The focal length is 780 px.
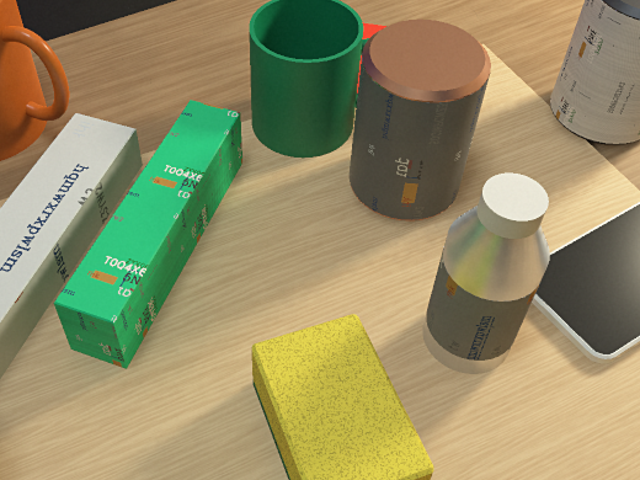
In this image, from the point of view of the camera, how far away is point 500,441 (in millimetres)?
424

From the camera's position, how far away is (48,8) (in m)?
1.777

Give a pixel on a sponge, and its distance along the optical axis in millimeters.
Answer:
(339, 425), 380 millimeters

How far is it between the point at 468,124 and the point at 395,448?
0.634 ft

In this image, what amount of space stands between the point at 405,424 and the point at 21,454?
20.0 centimetres

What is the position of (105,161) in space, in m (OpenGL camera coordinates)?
(-0.137, 0.050, -0.489)

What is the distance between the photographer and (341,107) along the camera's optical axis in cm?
52.6

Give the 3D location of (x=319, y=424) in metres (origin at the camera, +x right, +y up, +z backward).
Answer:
(-0.001, -0.088, -0.380)

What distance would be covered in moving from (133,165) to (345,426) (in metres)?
0.243

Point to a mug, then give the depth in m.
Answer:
(304, 90), 0.501 m

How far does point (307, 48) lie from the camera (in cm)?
56.3

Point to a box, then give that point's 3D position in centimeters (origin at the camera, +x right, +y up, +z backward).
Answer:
(24,257), at (-17.0, -1.0, -43.9)

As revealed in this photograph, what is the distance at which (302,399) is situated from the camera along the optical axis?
1.272 ft

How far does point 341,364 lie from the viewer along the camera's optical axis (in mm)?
401

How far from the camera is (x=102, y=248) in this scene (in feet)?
1.410

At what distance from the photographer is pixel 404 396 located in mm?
437
